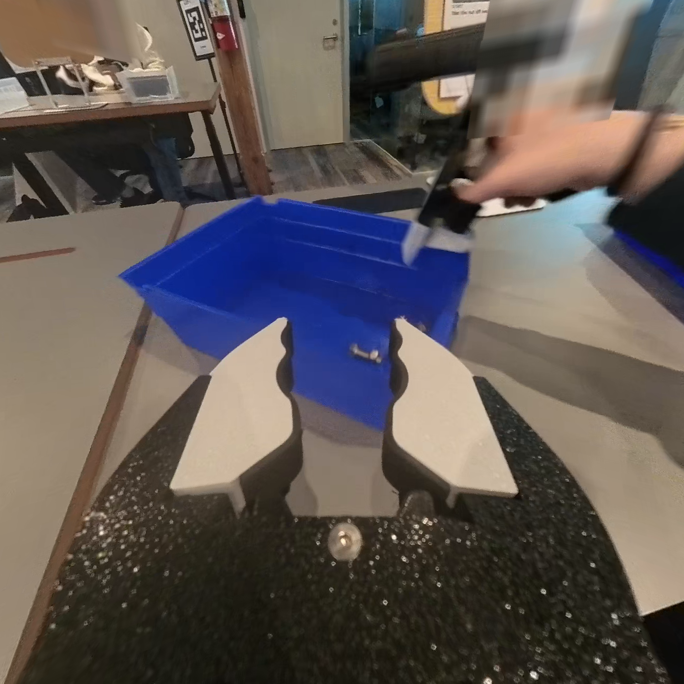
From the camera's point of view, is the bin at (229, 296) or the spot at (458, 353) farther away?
the bin at (229, 296)
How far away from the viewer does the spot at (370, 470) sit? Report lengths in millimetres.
240 mm
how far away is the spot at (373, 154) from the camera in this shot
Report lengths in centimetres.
317.4 cm
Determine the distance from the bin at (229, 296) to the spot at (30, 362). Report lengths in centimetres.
22.4 cm
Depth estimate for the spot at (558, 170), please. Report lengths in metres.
0.203 m
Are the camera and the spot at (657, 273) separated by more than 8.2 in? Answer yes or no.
yes
